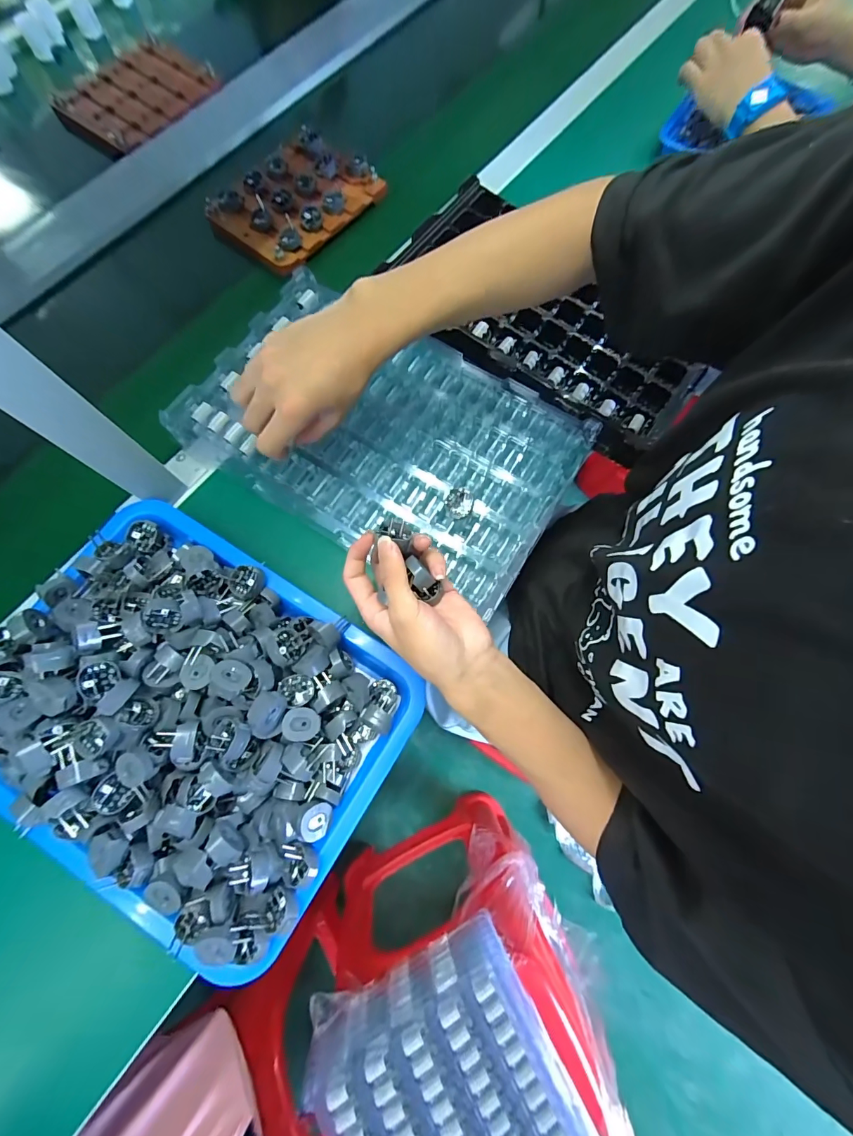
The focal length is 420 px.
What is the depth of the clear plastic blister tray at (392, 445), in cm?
42.3
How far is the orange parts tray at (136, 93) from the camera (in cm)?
60.1
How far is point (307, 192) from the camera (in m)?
0.526
